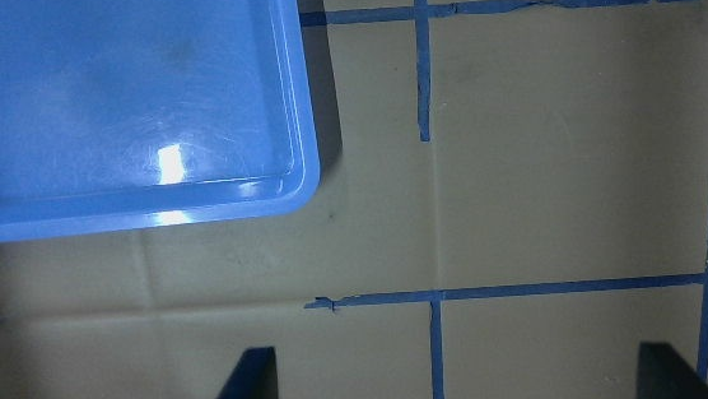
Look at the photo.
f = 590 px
Is the tray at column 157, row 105 higher or lower than the gripper's aim point in the wrist camera, and by what distance in centimeters? Roughly is fine. Say it as you would aloud.
Answer:
Up by six centimetres.
How far should you strafe to line up with the tray in centimeters? Roughly is fine. Say it as you would aloud.
Answer:
Left by twenty-one centimetres.
how far do the fingers have to go forward to get to the tray
I need it in centimeters. Roughly is fine. Say it as you would aloud.
Answer:
Thirty-one centimetres.
